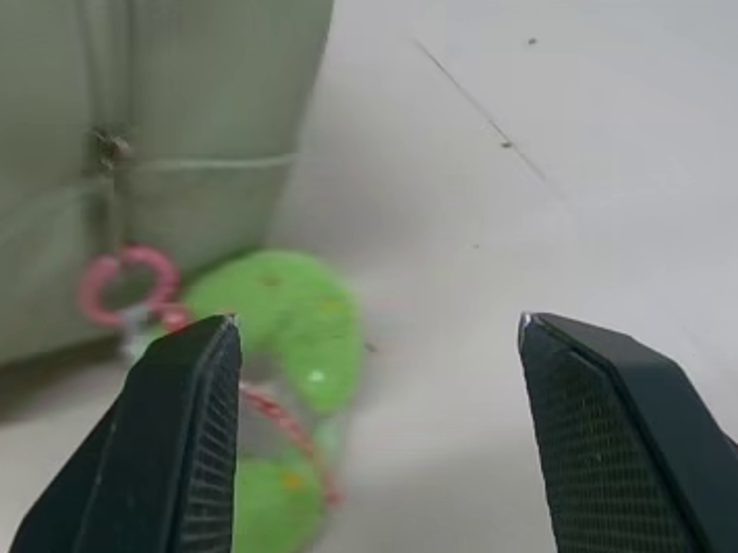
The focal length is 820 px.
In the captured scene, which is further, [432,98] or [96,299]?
[432,98]

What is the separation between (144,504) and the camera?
0.211 feet

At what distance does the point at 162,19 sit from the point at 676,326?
0.651ft

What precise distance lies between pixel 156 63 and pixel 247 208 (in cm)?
4.8

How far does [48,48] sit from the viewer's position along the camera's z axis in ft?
0.452

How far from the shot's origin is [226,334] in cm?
9.2

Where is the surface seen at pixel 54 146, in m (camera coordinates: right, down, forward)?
(-0.059, -0.025, 0.150)

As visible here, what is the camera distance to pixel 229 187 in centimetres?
18.3

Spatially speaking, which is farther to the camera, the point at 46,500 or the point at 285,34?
the point at 285,34

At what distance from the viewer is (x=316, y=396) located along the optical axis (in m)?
0.199

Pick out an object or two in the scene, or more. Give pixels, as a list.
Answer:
- pinkish ring [121,286]

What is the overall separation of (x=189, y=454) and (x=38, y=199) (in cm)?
10.4

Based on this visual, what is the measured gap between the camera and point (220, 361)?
85mm

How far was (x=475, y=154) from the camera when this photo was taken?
305 mm

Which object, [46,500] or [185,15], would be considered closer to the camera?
[46,500]

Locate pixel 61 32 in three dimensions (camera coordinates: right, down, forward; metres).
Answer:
(-0.053, -0.042, 0.138)

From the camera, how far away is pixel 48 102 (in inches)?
5.65
